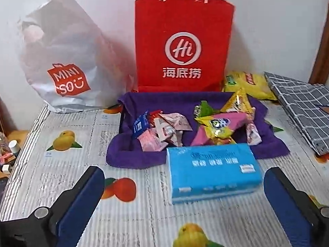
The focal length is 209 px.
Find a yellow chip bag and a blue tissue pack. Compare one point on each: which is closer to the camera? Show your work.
Yellow chip bag: pixel (251, 85), depth ≈ 60.4 cm
Blue tissue pack: pixel (211, 172), depth ≈ 32.2 cm
Comparison: 32.2 < 60.4
Answer: blue tissue pack
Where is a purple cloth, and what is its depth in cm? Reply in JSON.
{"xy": [126, 153], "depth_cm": 36.8}
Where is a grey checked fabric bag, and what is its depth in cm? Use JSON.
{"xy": [313, 109], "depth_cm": 56.8}
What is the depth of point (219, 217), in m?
0.315
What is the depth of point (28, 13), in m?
0.442
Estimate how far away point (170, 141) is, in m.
0.417
